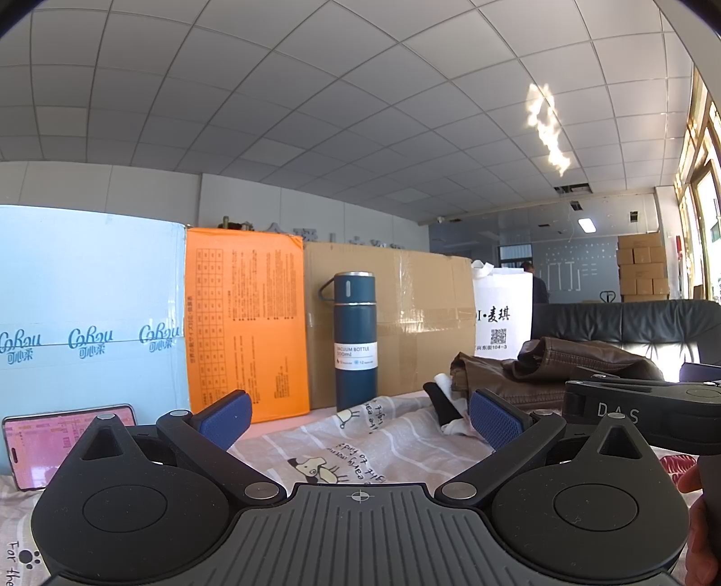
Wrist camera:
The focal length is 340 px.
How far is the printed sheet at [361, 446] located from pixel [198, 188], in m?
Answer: Around 4.087 m.
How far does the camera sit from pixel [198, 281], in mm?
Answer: Pixel [198, 281] sits about 415 mm away.
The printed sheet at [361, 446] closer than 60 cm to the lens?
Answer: Yep
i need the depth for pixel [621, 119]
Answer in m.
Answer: Roughly 2.014 m from the viewpoint.
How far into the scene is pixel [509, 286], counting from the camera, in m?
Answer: Estimated at 0.790 m.
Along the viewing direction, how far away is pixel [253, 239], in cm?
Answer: I'd estimate 46.3 cm.
